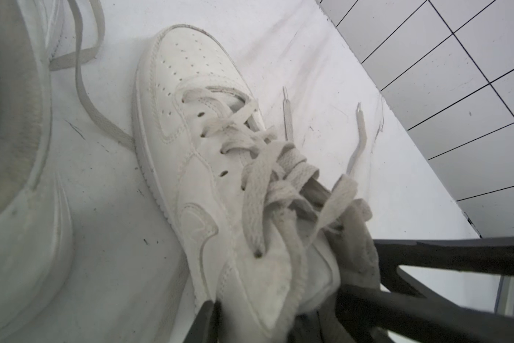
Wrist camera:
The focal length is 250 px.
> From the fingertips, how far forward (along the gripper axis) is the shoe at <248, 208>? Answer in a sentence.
In the pointing direction, the distance still to close between the jaws and the shoe at <248, 208> is 0.01 m.
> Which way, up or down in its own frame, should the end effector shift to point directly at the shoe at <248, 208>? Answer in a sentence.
In the gripper's own frame, the vertical direction toward the shoe at <248, 208> is up.
